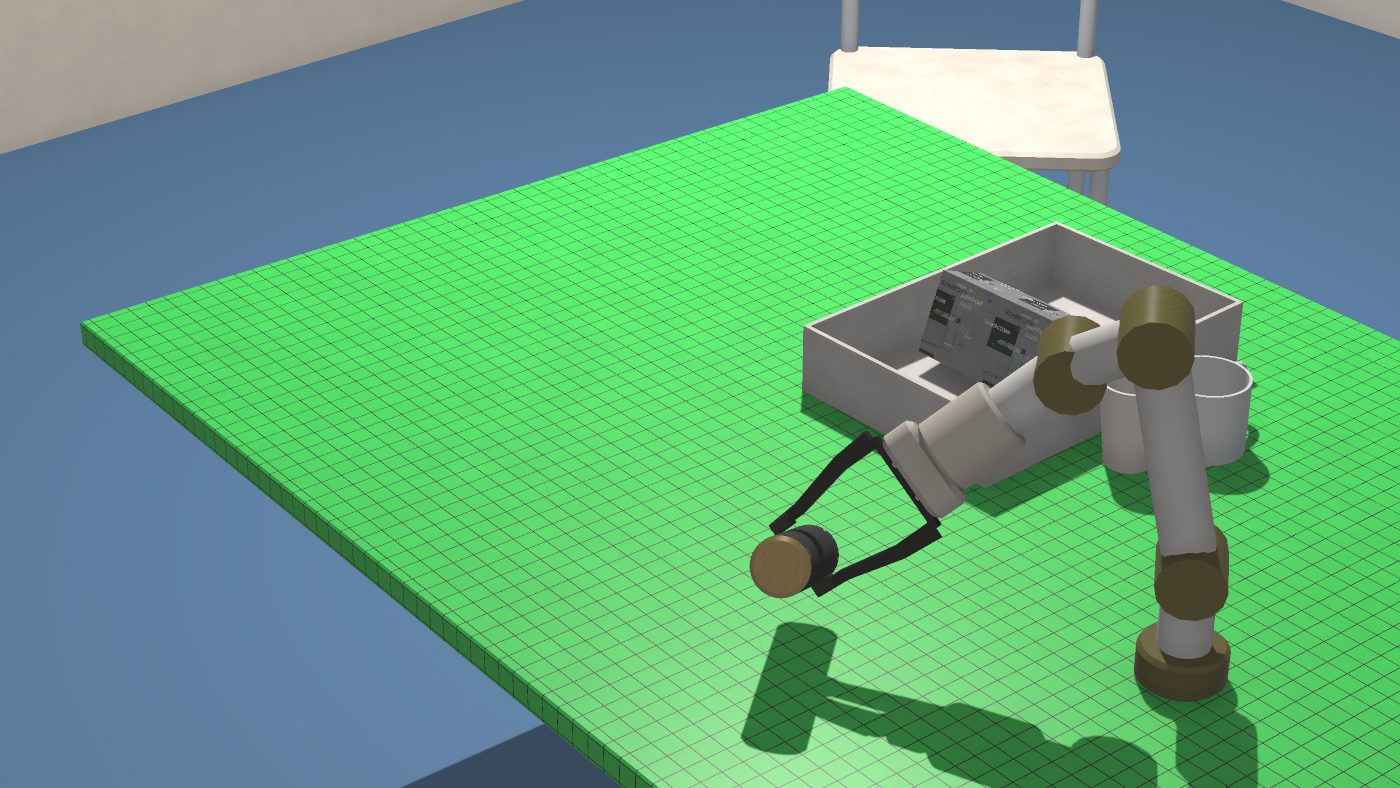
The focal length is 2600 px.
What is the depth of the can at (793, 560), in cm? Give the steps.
Real size ≈ 5.1 cm
Edges: (780, 533), (807, 587)
Apparent size = √((807 - 780)² + (587 - 533)²) = 60 px
Depth = focal length × real size / apparent size = 2600 × 5.1 / 60 = 221.0 cm
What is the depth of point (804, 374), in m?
2.671
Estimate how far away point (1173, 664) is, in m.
2.191
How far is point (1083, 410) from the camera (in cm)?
217.0
